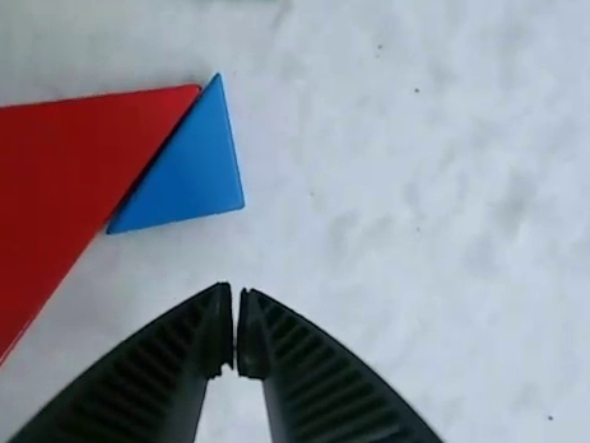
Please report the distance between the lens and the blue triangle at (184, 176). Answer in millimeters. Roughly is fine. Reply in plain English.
Somewhere near 193 millimetres.
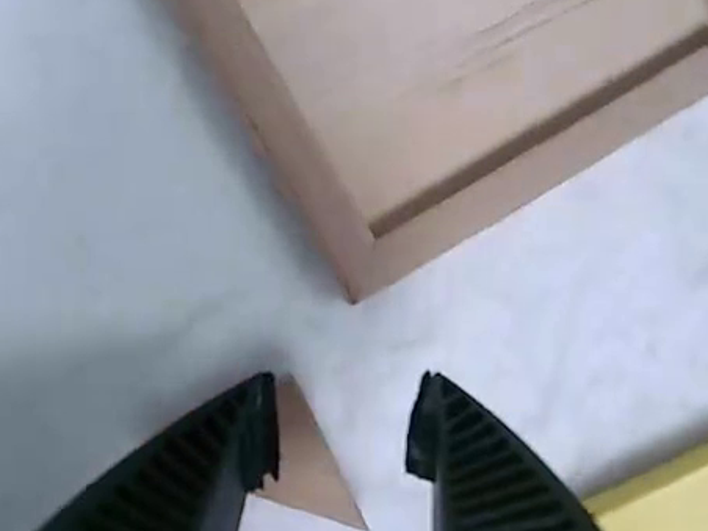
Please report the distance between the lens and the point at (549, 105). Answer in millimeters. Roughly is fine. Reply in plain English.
Somewhere near 157 millimetres.
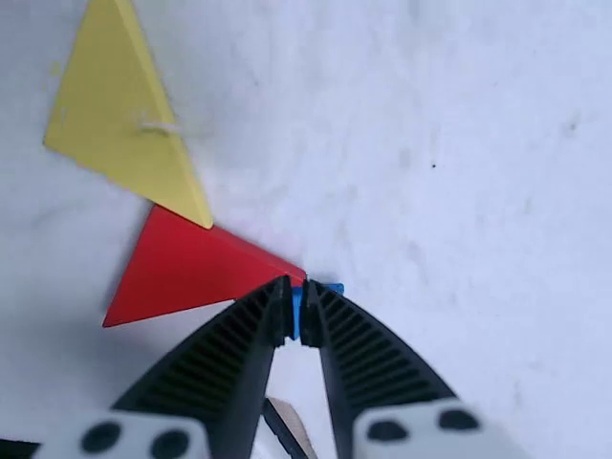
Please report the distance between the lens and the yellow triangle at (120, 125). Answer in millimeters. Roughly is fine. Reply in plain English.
Somewhere near 158 millimetres.
